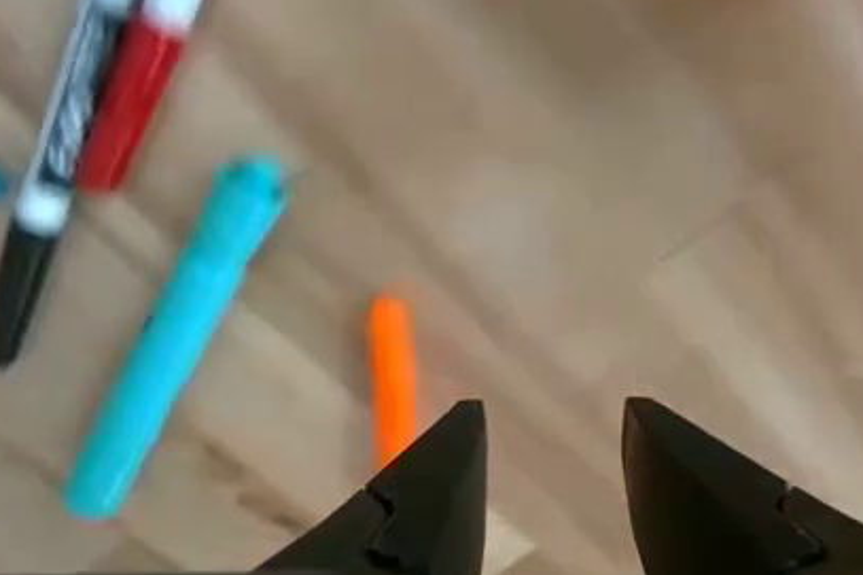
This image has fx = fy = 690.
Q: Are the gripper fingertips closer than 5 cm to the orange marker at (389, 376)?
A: no
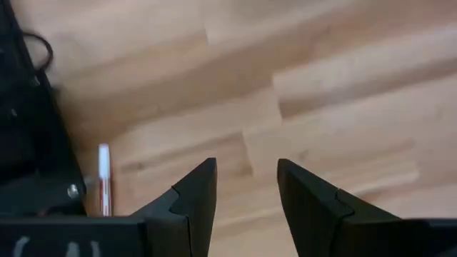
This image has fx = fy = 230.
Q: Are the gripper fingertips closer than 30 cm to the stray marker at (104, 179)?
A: yes
